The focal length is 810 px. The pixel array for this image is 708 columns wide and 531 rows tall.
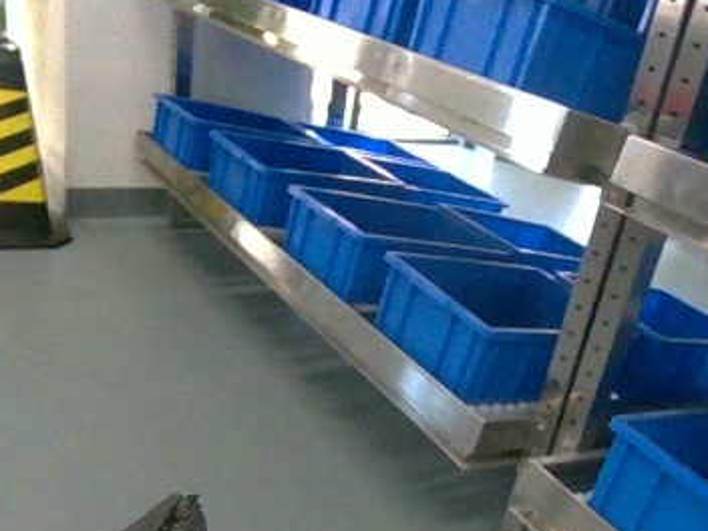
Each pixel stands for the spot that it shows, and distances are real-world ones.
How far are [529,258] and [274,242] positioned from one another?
668mm

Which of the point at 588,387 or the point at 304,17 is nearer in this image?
the point at 588,387

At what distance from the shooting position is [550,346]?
1.518 metres

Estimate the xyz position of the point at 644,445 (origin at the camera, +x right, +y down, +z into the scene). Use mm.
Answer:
(429, 265, 1140)

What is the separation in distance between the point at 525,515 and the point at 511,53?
30.38 inches

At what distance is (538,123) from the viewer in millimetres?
1262

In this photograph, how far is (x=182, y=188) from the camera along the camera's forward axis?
260.1 centimetres

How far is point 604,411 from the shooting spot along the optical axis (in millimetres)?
1420

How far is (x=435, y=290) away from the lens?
62.17 inches

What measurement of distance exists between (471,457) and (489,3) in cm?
79.2

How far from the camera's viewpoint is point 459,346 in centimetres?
151.1

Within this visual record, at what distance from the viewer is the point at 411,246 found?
1868 mm

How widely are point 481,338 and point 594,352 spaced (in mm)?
207

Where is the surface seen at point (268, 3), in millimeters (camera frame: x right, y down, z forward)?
(-202, -631, 2041)

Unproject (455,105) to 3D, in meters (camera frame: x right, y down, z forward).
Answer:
(0.179, -0.278, 1.433)

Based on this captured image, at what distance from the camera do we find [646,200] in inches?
43.47

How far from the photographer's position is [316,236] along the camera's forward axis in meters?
1.965

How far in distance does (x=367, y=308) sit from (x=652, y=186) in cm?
82.8

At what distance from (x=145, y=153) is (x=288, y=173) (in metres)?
0.877

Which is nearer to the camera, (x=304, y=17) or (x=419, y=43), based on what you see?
(x=419, y=43)
